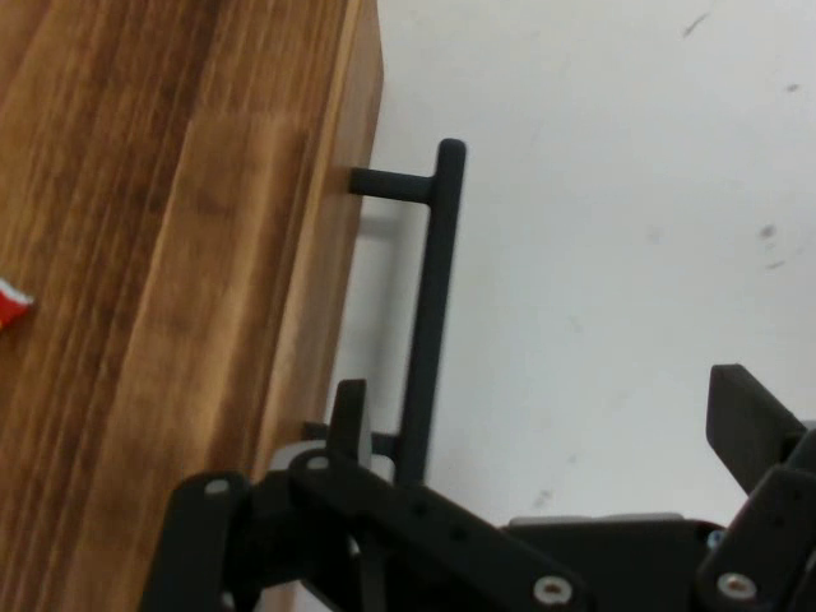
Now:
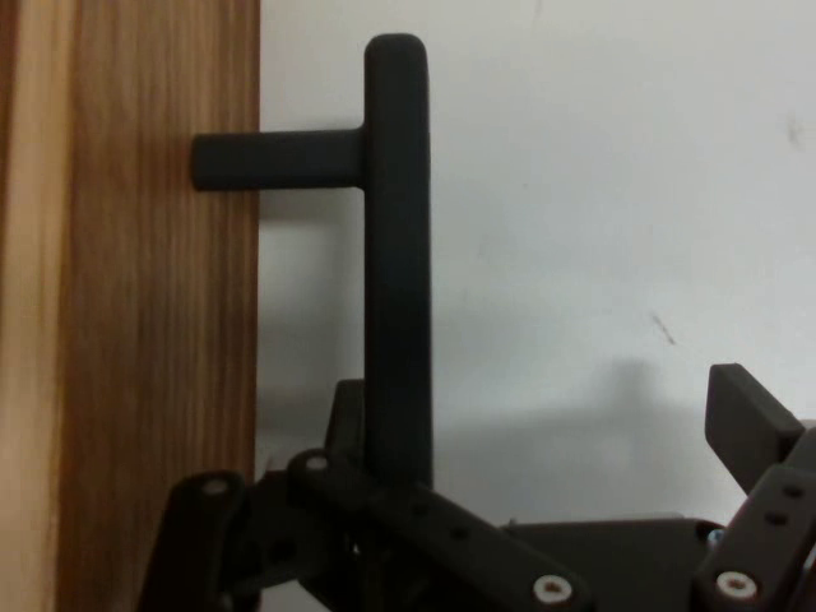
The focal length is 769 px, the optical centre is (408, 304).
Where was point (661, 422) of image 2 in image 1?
[566, 367]
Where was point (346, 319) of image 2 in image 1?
[403, 289]
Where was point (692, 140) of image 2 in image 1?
[601, 229]
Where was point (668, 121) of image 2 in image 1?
[590, 218]
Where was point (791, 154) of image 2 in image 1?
[650, 244]
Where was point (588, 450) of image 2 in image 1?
[525, 376]
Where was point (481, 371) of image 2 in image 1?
[473, 327]
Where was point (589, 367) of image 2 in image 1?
[532, 334]
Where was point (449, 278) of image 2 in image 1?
[463, 277]
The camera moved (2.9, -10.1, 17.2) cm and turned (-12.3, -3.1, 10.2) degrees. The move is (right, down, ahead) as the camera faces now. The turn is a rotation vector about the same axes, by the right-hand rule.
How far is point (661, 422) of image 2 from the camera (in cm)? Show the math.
In image 1: (566, 367)
Lens distortion: small
Without the rotation = (566, 367) rotated by (12.3, 3.1, -10.2) degrees = (606, 168)
Shift in y = 168 - 422 = -254 px
Pixels from centre = 168 - 304 = -136 px
Depth = (focal length * move down - pixels from centre * move ahead) / shift = (769 * (-10.1) - (-136) * 17.2) / (-254) = (-7766.9 - (-2339.2)) / (-254) = -5427.7 / (-254) = 21.4 cm
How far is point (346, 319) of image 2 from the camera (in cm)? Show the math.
In image 1: (403, 289)
Lens distortion: small
Without the rotation = (403, 289) rotated by (12.3, 3.1, -10.2) degrees = (427, 119)
Shift in y = 119 - 319 = -200 px
Pixels from centre = 119 - 304 = -185 px
Depth = (focal length * move down - pixels from centre * move ahead) / shift = (769 * (-10.1) - (-185) * 17.2) / (-200) = (-7766.9 - (-3182)) / (-200) = -4584.9 / (-200) = 22.9 cm
